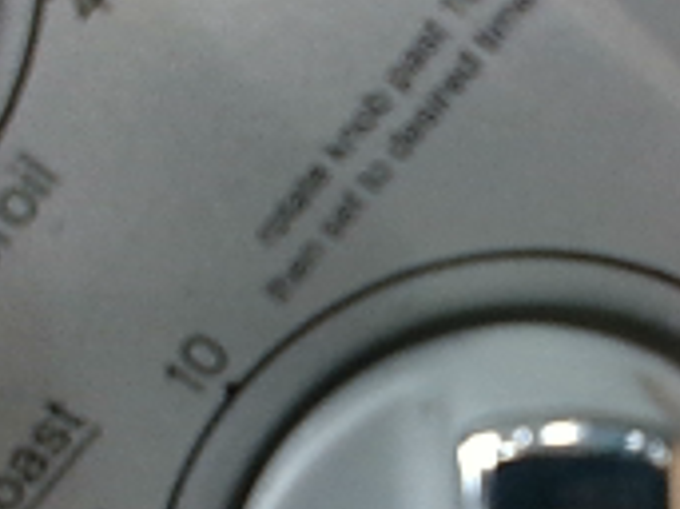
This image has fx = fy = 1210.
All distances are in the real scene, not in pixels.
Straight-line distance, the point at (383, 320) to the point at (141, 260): 0.5 inches.
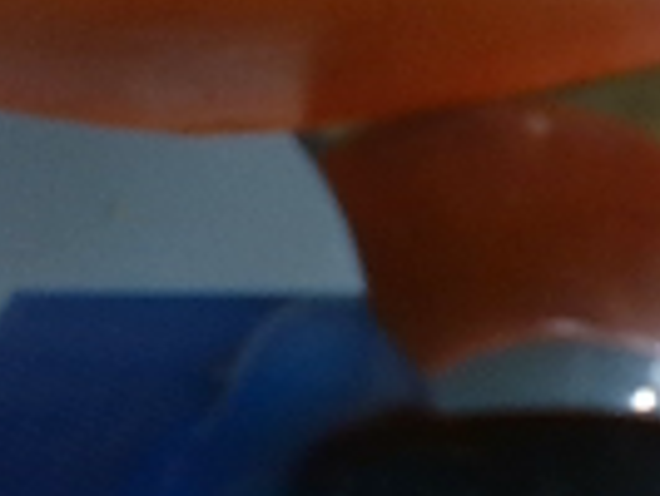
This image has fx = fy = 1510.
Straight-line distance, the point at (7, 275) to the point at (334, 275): 1.4 inches.
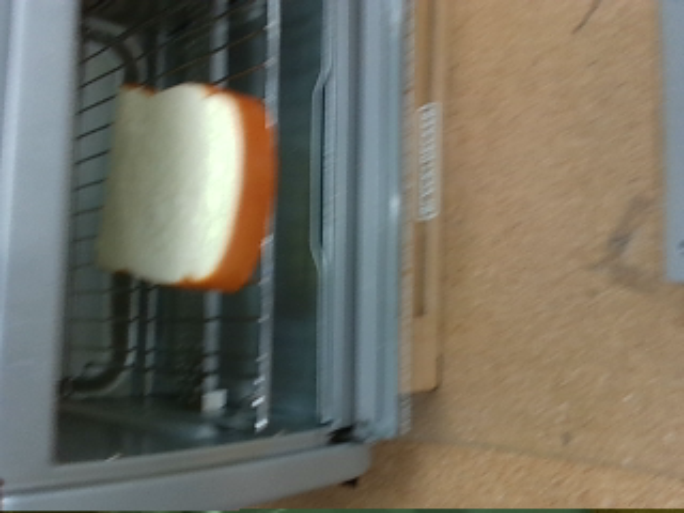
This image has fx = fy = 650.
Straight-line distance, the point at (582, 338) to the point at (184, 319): 9.5 inches.
